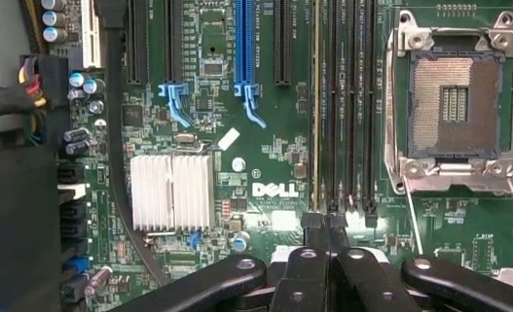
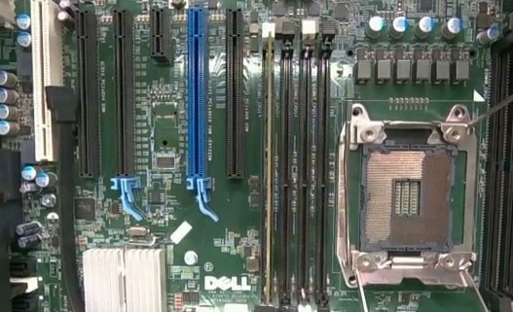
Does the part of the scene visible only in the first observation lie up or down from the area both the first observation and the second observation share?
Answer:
Down
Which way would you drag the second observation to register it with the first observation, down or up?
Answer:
Up
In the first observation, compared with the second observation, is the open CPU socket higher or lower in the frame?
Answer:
Higher
